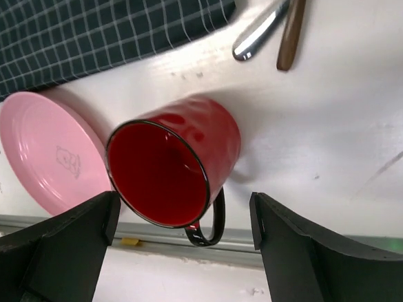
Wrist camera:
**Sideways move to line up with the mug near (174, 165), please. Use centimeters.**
Left: 1.4 centimeters.

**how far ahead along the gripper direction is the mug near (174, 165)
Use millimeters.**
Approximately 90 millimeters.

